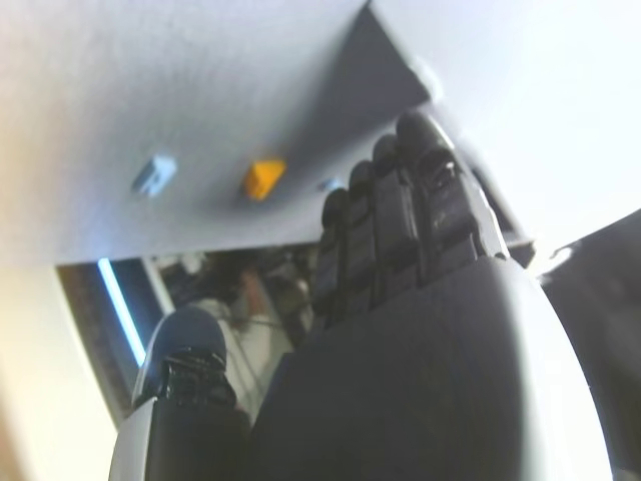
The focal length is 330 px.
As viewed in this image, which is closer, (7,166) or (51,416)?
(7,166)

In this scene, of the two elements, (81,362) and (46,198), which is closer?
(46,198)

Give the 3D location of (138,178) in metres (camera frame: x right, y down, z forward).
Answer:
(-0.152, -0.057, 0.245)

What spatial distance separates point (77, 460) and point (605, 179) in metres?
0.591

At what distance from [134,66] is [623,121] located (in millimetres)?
229

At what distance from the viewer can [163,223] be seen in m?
0.325

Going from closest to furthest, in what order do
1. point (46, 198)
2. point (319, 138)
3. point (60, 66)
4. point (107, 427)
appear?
point (60, 66) < point (46, 198) < point (319, 138) < point (107, 427)

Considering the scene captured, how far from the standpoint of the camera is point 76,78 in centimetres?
15.4

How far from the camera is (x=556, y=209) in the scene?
0.500ft

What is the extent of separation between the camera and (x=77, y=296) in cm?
47.8

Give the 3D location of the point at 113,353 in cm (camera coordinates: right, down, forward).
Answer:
(-33.2, 14.1, 47.5)

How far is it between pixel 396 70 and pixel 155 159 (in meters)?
0.200

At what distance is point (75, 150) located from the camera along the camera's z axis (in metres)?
0.194

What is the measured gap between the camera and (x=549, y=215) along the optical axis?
0.505 ft

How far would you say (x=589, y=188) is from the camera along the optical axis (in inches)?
5.74

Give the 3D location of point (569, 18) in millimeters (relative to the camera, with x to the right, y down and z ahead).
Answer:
(102, -107, 145)

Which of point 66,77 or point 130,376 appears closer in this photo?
point 66,77

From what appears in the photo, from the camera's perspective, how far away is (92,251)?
308 mm

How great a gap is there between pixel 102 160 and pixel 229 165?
96 millimetres

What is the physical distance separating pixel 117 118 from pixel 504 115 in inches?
8.25

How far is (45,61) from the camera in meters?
0.141

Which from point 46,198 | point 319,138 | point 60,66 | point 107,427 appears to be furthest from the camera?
point 107,427

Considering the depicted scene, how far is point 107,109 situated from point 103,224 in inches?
5.31
